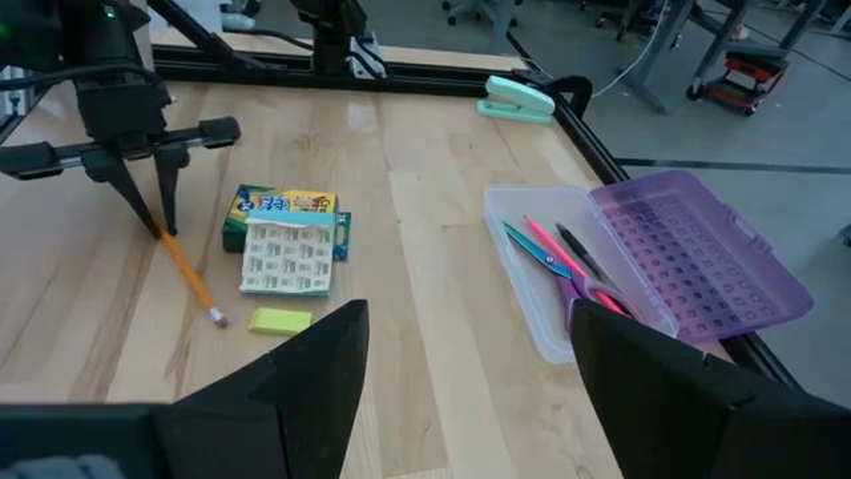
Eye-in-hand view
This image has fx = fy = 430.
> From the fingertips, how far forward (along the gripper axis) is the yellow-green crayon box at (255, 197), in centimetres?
31.3 centimetres
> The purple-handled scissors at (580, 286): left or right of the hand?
right
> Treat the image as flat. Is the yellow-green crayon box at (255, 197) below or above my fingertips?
above
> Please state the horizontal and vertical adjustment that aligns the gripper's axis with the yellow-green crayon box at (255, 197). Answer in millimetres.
179 millimetres to the left; 52 millimetres down
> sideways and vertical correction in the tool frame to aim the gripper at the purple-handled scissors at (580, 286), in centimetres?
14.1 centimetres to the right; 13.7 centimetres down
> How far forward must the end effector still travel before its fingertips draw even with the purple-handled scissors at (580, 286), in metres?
0.291 metres
